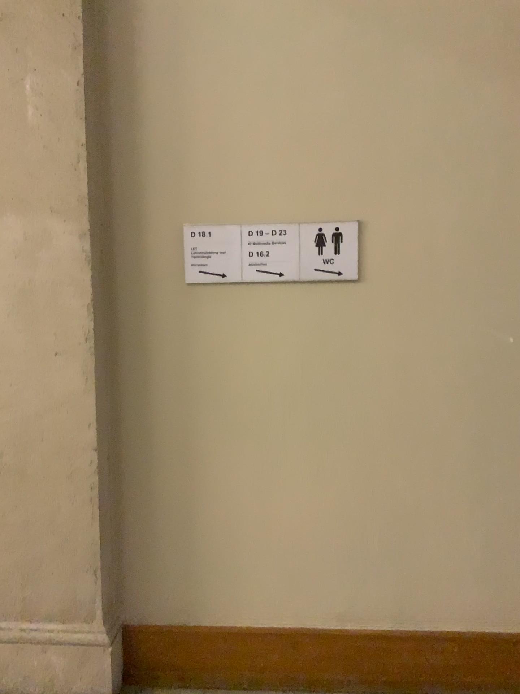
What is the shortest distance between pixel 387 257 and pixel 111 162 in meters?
1.06

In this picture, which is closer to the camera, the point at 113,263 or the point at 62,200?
the point at 62,200

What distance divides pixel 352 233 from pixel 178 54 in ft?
2.92

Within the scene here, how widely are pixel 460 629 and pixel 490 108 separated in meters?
1.89

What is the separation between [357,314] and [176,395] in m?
0.74

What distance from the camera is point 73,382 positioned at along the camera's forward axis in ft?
6.73

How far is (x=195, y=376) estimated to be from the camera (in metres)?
2.16

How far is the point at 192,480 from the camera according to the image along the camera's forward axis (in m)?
2.19

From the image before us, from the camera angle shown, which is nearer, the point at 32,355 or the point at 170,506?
the point at 32,355

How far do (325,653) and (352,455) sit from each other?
0.76 m

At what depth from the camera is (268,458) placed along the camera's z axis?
2.16 m

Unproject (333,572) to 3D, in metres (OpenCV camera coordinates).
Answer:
(0.28, 0.88, 2.18)

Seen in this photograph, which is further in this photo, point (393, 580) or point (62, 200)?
point (393, 580)

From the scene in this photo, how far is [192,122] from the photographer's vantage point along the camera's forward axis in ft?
6.81

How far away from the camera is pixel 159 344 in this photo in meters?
2.15

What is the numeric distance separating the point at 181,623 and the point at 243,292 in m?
1.30

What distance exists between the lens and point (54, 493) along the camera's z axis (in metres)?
2.09

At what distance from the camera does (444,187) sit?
2.03 metres

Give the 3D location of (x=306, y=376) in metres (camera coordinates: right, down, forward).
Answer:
(0.17, 0.14, 2.13)

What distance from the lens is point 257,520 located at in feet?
7.17

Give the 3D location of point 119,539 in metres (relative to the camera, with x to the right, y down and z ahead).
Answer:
(-0.54, 0.77, 2.22)
